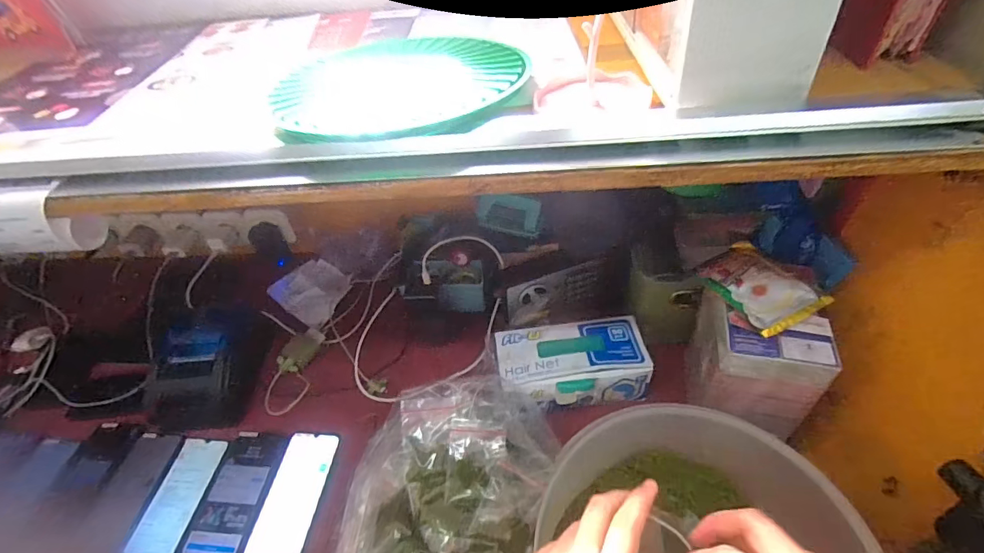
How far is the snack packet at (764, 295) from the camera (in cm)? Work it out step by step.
Edges: (695, 269), (833, 301)
Physical size: about 16.1 cm
Size in the image = sqrt((833 - 695)^2 + (301 - 269)^2) = 142 px
Focal length: about 460 px
Distance = focal length * physical size / size in the image = 460 * 16.1 / 142 = 52.2 cm
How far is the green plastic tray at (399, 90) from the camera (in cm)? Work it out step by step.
Edges: (269, 101), (531, 75)
Physical size: about 24.9 cm
Size in the image = sqrt((531 - 269)^2 + (101 - 75)^2) = 263 px
Distance = focal length * physical size / size in the image = 460 * 24.9 / 263 = 43.6 cm
